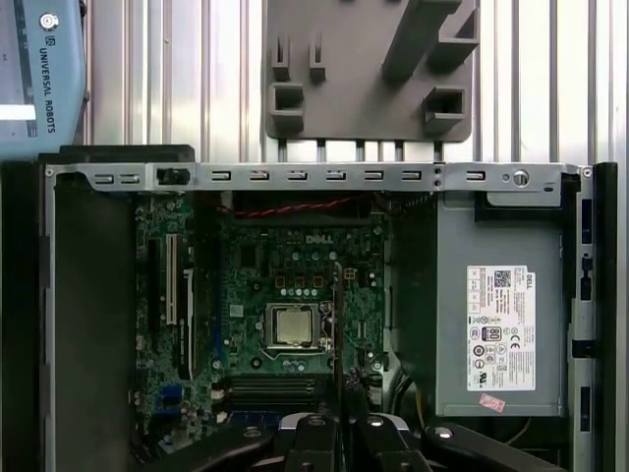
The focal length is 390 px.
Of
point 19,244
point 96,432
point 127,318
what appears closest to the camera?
point 19,244

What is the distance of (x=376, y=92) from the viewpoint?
0.389 meters

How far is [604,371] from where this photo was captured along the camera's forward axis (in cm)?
22.5

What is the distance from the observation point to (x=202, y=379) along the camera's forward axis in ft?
1.249

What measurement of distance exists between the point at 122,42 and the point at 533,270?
1.401ft

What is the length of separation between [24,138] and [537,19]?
20.45 inches

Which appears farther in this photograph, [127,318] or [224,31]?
[224,31]

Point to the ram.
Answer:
(339, 324)

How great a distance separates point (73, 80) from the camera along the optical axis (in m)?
0.358

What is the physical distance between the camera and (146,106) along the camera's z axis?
393 millimetres

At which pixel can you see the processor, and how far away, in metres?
(292,324), 0.376 metres

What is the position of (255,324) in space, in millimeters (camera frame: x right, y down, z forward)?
(-58, 83, 380)

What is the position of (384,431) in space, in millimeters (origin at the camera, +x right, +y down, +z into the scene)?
(19, 52, 106)

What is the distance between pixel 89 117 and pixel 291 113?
0.698 feet

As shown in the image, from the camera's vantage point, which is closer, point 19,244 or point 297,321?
point 19,244

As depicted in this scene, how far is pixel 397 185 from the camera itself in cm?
22.6

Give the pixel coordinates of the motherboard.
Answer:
[256, 265]

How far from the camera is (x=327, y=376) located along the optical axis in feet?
1.244

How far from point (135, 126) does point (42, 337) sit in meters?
0.240

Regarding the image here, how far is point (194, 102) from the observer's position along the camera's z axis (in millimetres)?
394
